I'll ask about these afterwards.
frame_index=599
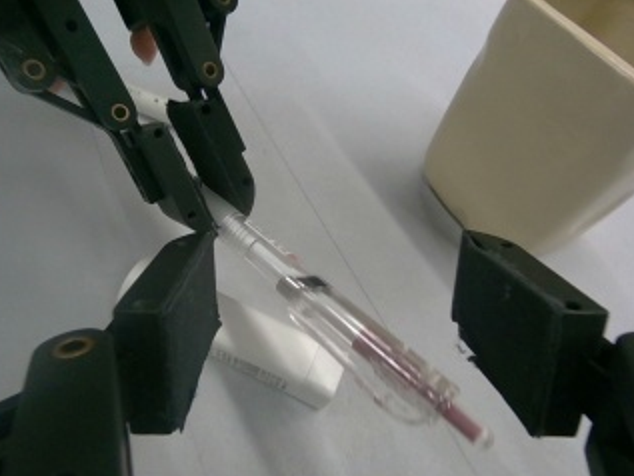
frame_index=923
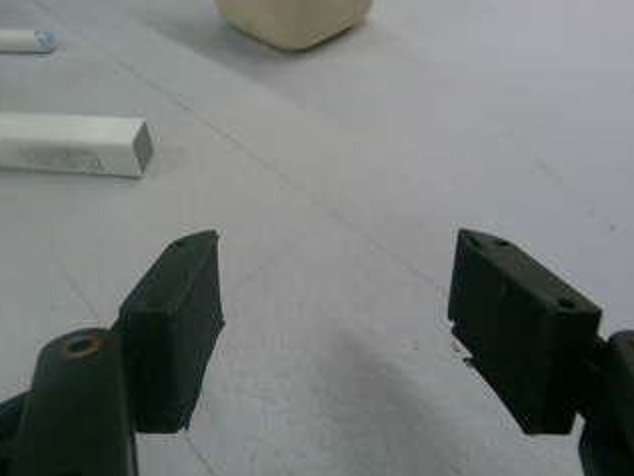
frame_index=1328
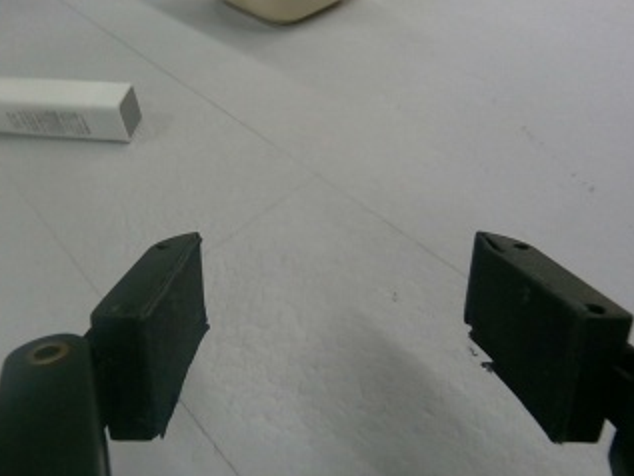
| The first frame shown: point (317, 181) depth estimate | 23.8 cm. |
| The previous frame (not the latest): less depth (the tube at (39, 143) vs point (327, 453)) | Point (327, 453). |
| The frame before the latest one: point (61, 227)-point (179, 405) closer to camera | Point (179, 405). |
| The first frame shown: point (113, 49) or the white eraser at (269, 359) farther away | Point (113, 49). |
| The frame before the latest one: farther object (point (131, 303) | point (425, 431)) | Point (425, 431). |
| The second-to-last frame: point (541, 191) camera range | 18.6 cm. |
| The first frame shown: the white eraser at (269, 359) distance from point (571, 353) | 10.6 cm. |
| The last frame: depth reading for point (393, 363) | 13.0 cm. |
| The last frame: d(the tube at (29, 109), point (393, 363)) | 17.7 cm. |
